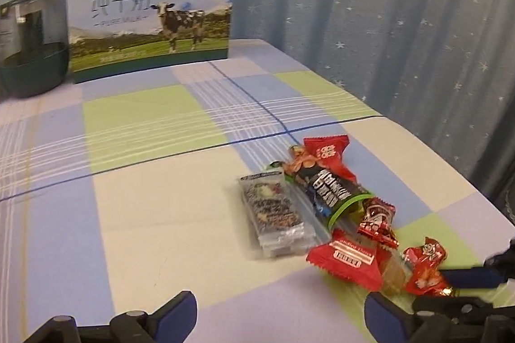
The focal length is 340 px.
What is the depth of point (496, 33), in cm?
75.4
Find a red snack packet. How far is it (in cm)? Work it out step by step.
Position in the image: (341, 258)
Endpoints: (322, 244), (381, 276)
Size in pixels = sqrt((381 - 322)^2 + (276 - 244)^2) = 67 px
Actual size: about 4.4 cm
Distance from the camera = focal length * actual size / size in pixels = 340 * 4.4 / 67 = 22.3 cm
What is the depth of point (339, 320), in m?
0.218
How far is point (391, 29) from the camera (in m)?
0.779
